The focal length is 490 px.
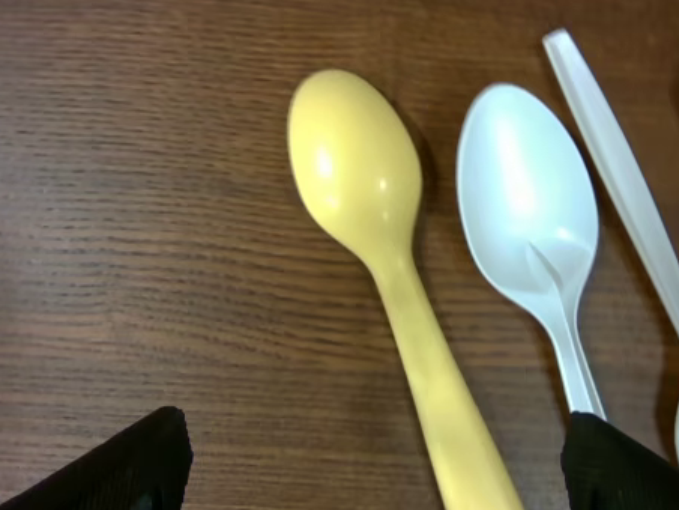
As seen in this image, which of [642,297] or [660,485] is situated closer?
[660,485]

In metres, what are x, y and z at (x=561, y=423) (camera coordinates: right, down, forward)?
(0.067, 0.051, 0.141)

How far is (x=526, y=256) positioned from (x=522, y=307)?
0.72 inches

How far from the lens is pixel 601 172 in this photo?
135mm

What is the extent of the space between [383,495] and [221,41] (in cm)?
14.0

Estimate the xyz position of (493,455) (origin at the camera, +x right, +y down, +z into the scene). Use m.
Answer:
(0.044, 0.057, 0.136)

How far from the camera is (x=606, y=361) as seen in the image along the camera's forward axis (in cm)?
14.0

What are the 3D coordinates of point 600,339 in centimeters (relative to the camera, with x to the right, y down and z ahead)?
(7.8, 2.5, 14.0)

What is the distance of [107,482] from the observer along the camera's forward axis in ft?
0.228

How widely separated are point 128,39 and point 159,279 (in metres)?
0.069

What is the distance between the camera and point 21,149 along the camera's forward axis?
5.67 inches

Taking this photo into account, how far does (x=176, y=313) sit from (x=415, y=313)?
0.225ft

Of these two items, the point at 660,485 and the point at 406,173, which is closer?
the point at 660,485

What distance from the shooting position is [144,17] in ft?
0.466

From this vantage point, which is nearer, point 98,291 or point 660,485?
point 660,485

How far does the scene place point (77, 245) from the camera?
14.4 centimetres

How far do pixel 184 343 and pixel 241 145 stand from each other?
5.9 cm

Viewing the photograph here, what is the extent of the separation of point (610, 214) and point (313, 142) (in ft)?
0.294

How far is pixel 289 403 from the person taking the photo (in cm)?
14.4

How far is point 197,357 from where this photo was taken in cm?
14.4

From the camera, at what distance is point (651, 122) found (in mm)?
138
